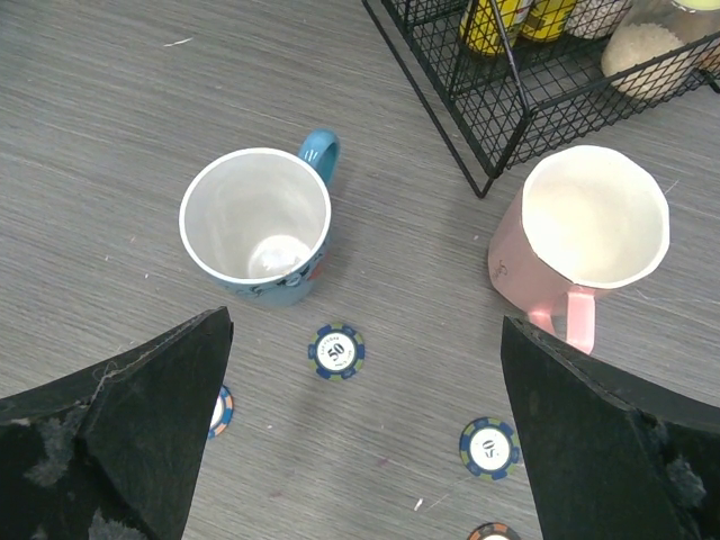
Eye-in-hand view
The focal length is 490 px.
Operator: Which lies at a shorter distance from the camera: the spot at (145, 145) or the spot at (267, 488)? Tell me briefly.
Robot: The spot at (267, 488), it seems.
Operator: What's the depth of the spot at (379, 99) in this frame in cm? Tell me briefly.
Robot: Roughly 41.2cm from the viewpoint.
Operator: I need to know which of the spot at (543, 453) and the spot at (469, 374) is farther from the camera. Tell me briefly.
Robot: The spot at (469, 374), it's more distant.
Operator: Distance from the spot at (379, 99) to the spot at (267, 488) in cm? Tell me briefly.
Robot: Looks like 31.3cm.
Operator: What depth does the camera see the spot at (462, 126) at in cm? Tell me briefly.
Robot: It's 35.7cm away.
